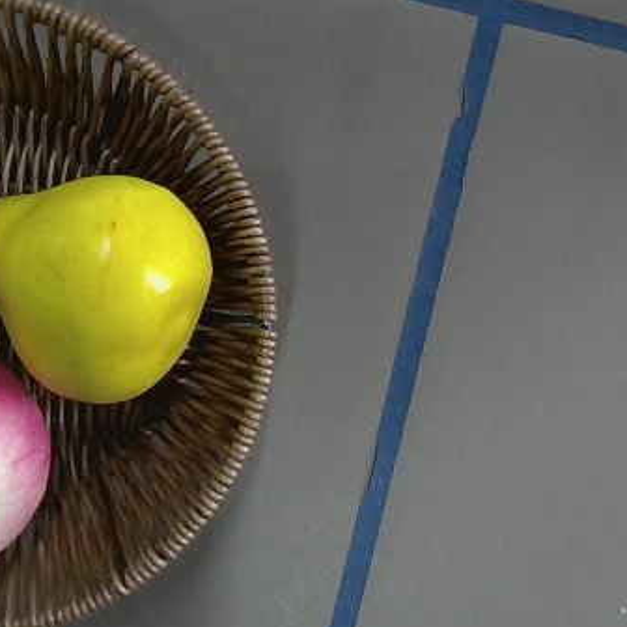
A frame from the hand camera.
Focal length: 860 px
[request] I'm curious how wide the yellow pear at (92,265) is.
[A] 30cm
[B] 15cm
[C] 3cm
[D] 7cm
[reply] [D]
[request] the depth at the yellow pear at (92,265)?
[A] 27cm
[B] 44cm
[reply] [A]
